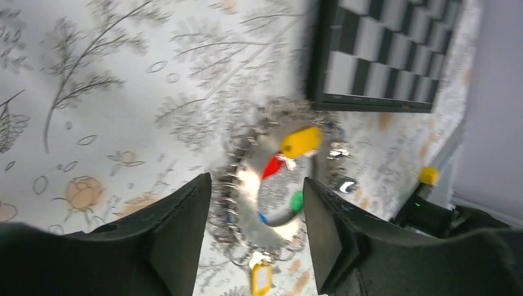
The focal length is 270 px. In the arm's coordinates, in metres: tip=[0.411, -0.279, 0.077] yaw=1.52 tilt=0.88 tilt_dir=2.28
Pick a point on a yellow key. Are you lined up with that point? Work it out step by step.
Yellow key: pixel (302, 142)
Where the gripper would land if lowered vertically: (204, 157)
Offset right in the image ~ 0.092 m
Offset up in the image ~ -0.002 m
Image right, in the arm's axes = (cos(yaw), sin(yaw)) = (cos(1.52), sin(1.52)) = (0.051, 0.999)
Image up, in the arm's axes = (-sin(yaw), cos(yaw)) = (-0.999, 0.051)
Move = offset right * image right + offset up * image up = 0.092 * (0.051, 0.999) + (-0.002) * (-0.999, 0.051) = (0.007, 0.092) m
New position = tip + move = (0.411, -0.279) + (0.007, 0.092) = (0.418, -0.187) m
Length of the move = sqrt(0.007**2 + 0.092**2) = 0.092 m
Lined up (within 0.02 m)? 0.092 >= 0.02, so no
